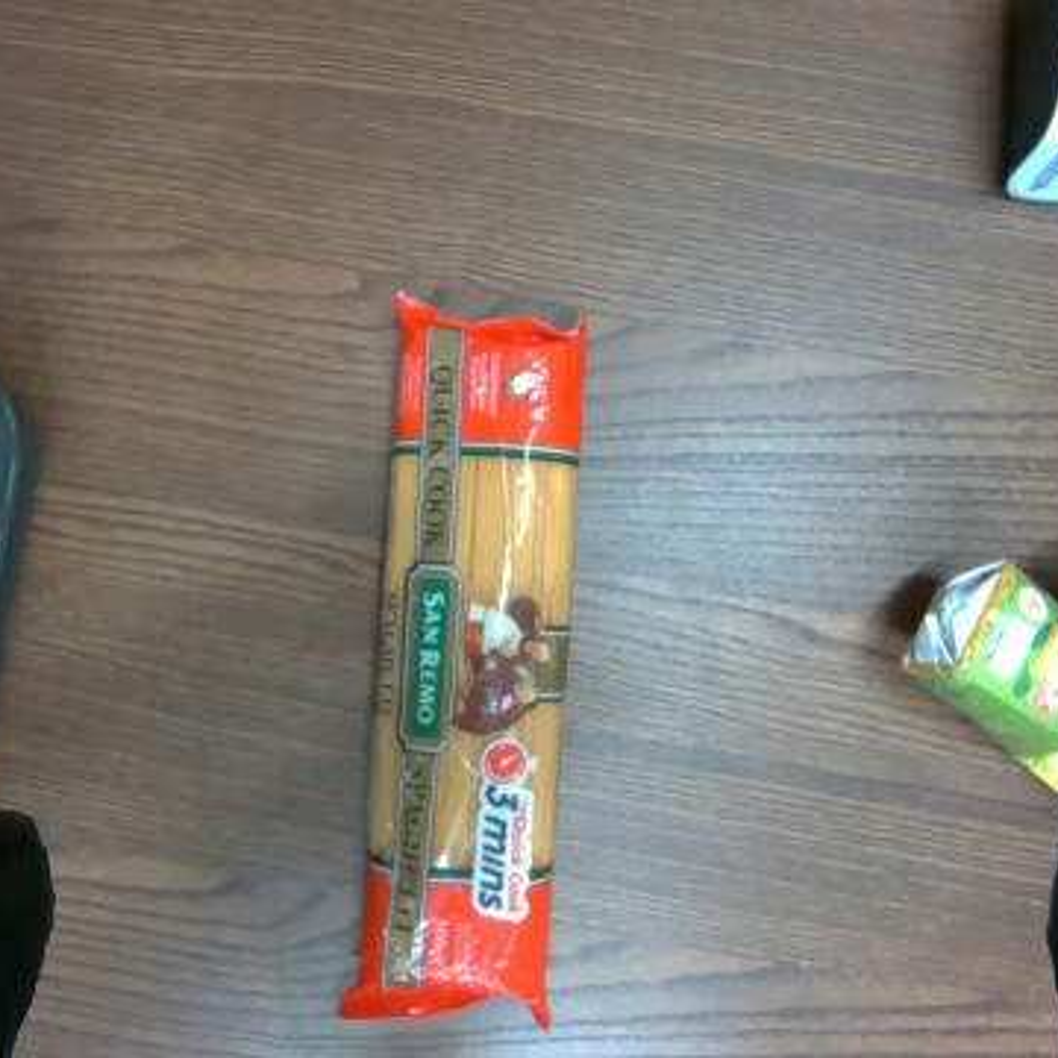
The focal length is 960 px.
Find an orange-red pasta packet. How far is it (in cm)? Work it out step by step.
Pixel: (489, 407)
Endpoints: (379, 656), (564, 667)
Span in pixels = sqrt((564 - 379)**2 + (667 - 656)**2) = 185 px
Actual span ~ 8.2 cm
Depth = focal length * actual span / span in pixels = 960 * 8.2 / 185 = 42.6 cm
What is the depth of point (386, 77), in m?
0.46
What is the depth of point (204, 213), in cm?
45.1
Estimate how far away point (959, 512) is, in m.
0.45
